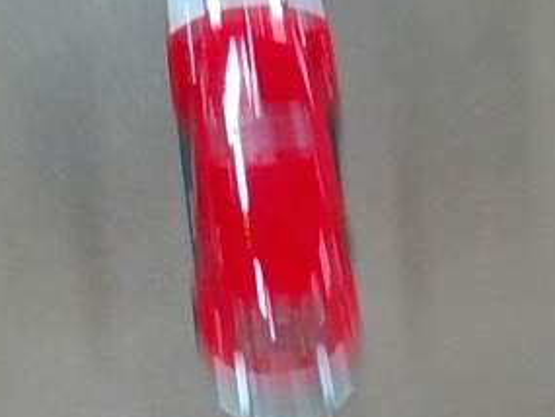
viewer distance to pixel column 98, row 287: 0.219 m
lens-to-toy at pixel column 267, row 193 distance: 0.176 m
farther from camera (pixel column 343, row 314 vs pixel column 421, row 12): pixel column 421, row 12
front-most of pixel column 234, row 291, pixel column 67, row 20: pixel column 234, row 291
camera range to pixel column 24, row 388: 0.217 m
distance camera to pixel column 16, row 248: 0.218 m
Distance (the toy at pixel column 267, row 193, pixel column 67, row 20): 0.087 m
